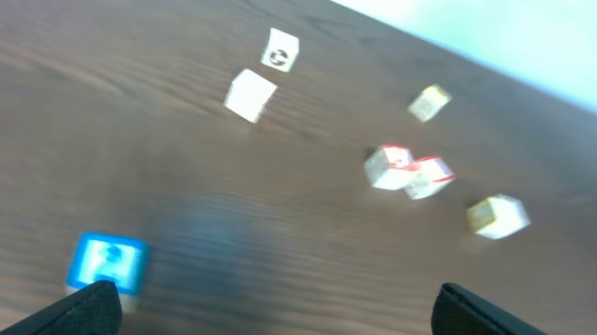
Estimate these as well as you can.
Starting at the cube @ <497, 216> and applying the offset to the block @ <251, 90> twice, on which side of the block @ <251, 90> do you land, right or left?
[A] left
[B] right
Answer: A
If sunlight bounced off a mirror at the cube @ <497, 216> and landed on the block @ <251, 90>, which way in the frame would the reflected light travel, left or right?
[A] right
[B] left
Answer: B
